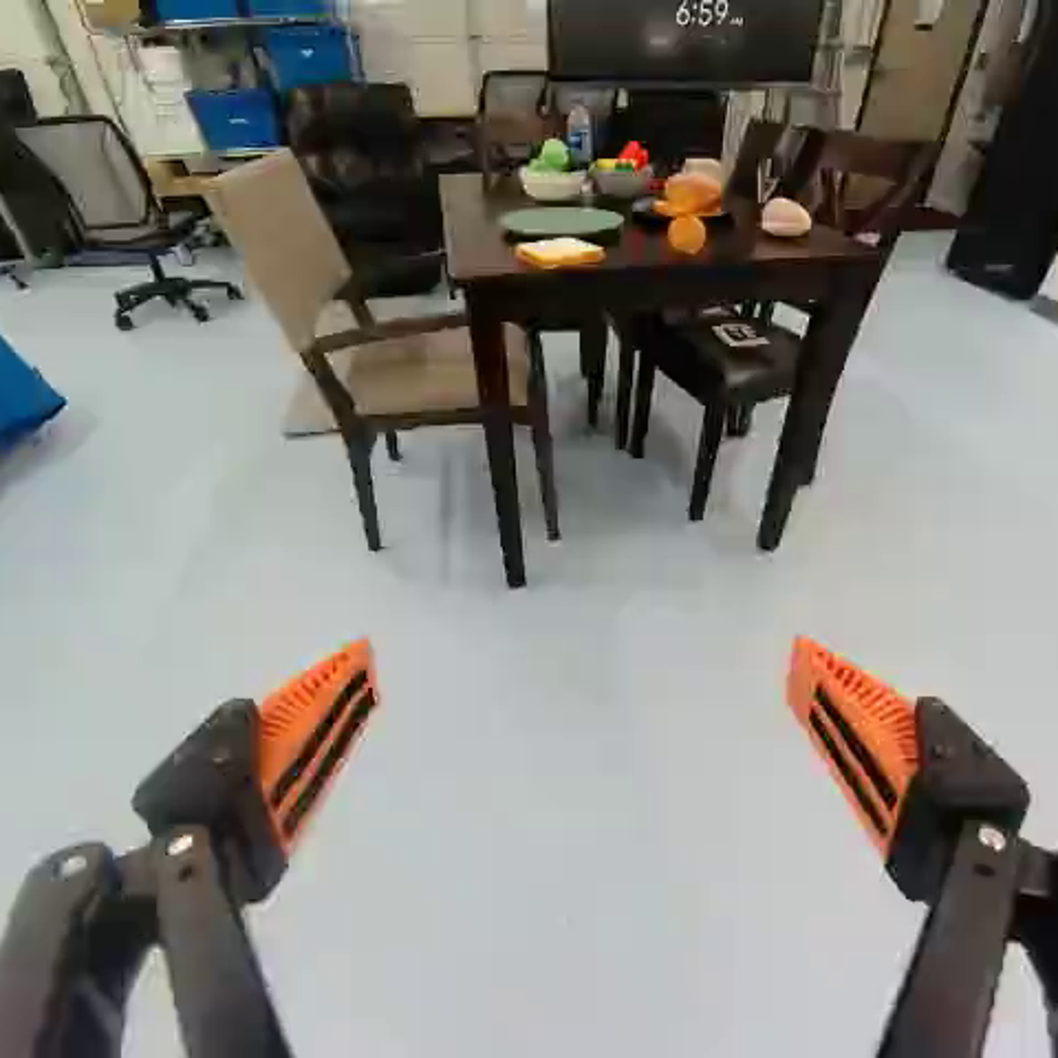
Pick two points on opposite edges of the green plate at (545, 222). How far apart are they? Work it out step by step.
Real size ≈ 25.1 cm
Edges: (499, 222), (622, 222)
Size in the image = 622 − 499 = 123 px
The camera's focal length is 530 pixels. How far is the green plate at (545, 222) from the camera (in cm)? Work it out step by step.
Distance from the camera = focal length × real size ÷ size in the image = 530 × 25.1 ÷ 123 = 108.2 cm
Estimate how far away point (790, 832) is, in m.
0.911
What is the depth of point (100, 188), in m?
2.318
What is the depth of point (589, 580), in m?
1.332
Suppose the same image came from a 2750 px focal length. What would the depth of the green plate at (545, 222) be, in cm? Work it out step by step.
Distance from the camera = focal length × real size ÷ size in the image = 2750 × 25.1 ÷ 123 = 561.2 cm
